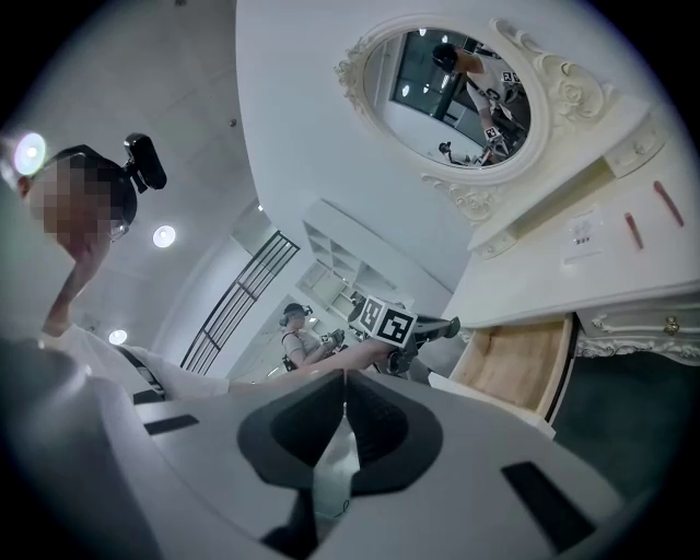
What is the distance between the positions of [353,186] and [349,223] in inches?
14.22

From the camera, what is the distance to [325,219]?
51.49 inches

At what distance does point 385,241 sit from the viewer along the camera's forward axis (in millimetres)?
1268

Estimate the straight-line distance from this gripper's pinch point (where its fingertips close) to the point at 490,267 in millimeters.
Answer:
688

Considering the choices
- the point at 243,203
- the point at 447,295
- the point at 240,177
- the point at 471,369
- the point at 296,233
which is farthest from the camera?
the point at 243,203

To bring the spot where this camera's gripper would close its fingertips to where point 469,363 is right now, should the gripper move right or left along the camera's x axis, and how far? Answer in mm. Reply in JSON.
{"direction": "right", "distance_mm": 415}

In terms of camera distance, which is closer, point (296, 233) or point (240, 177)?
point (296, 233)

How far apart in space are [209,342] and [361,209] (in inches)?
172.62

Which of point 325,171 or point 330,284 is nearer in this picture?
point 325,171

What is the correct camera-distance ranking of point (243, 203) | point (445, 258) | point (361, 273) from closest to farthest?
1. point (445, 258)
2. point (361, 273)
3. point (243, 203)

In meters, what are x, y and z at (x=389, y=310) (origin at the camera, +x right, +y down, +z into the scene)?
(0.074, 0.036, 0.273)

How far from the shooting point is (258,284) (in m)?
3.516

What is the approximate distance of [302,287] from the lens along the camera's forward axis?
3.548m

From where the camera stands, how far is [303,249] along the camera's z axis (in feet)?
11.741

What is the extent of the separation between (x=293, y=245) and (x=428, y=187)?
353.9 centimetres

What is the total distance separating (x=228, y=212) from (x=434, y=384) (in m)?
5.158

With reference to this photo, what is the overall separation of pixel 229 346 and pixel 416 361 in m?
3.989

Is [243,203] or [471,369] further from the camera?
[243,203]

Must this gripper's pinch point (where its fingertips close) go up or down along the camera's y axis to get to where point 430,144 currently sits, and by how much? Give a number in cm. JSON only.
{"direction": "up", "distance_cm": 60.8}

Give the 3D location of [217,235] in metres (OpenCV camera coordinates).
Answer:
(-3.445, -1.432, 3.639)

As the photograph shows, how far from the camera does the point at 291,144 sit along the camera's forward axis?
36.79 inches

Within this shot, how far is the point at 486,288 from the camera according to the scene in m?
0.464

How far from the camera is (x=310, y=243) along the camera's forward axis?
1794mm

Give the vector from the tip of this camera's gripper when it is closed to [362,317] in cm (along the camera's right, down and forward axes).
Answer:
(4.0, 0.4, 21.7)

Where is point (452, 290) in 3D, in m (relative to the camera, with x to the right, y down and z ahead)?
(0.833, 0.010, 1.166)

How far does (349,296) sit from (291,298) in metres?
1.268

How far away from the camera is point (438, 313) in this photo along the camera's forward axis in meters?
1.172
